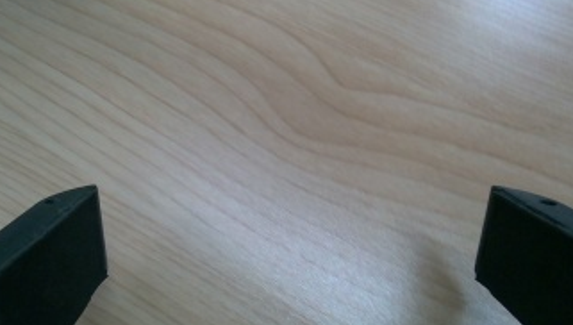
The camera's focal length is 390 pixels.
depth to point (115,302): 9.9 cm
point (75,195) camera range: 7.6 cm
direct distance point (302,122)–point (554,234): 7.5 cm
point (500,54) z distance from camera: 14.8 cm
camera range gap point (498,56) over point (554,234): 7.5 cm
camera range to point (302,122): 12.9 cm
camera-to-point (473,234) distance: 11.5 cm
